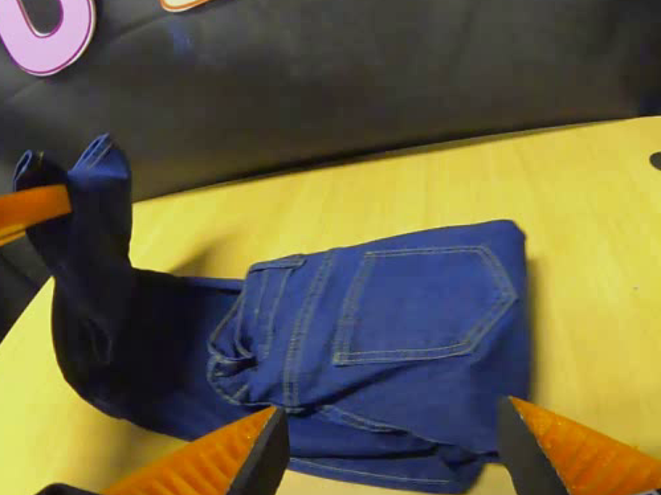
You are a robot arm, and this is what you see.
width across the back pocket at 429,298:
13 centimetres
